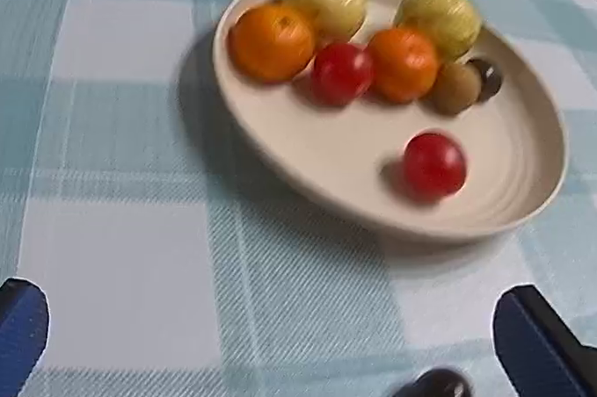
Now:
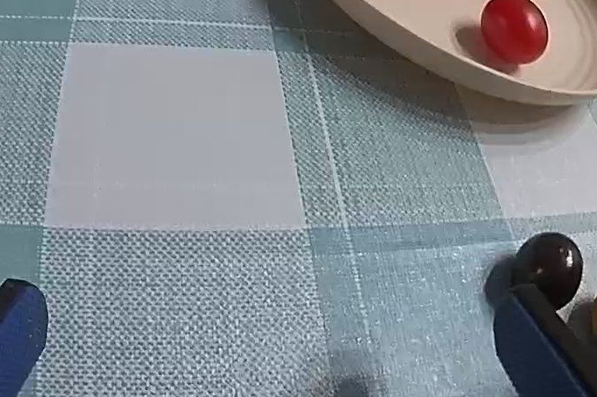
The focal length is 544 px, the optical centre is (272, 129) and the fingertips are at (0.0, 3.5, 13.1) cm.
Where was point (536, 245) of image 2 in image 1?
[429, 379]
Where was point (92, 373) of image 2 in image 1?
out of view
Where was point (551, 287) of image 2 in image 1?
out of view
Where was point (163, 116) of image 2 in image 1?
[106, 269]
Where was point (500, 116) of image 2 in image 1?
[416, 249]
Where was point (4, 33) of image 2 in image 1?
out of view
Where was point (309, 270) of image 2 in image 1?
out of view
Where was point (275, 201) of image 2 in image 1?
[197, 346]
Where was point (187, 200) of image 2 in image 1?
[124, 345]
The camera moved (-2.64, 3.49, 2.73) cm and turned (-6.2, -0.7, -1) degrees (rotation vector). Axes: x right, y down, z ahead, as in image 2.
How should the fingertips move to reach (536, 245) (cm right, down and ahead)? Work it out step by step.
Same point in image 1: (429, 379)
Lens distortion: too large to triangulate
Depth ≈ 15.1 cm
Right of the camera ≈ 8.2 cm
Down from the camera ≈ 3.6 cm
Offset = (right, down, depth) - fingertips = (8.2, 3.6, 15.1) - (0.0, 3.5, 13.1) = (8.2, 0.1, 2.0) cm
Between the fingers? no
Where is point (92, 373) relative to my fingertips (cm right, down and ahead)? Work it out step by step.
Same point in image 1: out of view, so can't triangulate
Depth ≈ 12.1 cm
Right of the camera ≈ -4.5 cm
Down from the camera ≈ 6.1 cm
Offset = (right, down, depth) - fingertips = (-4.5, 6.1, 12.1) - (0.0, 3.5, 13.1) = (-4.5, 2.6, -1.0) cm
Between the fingers? no
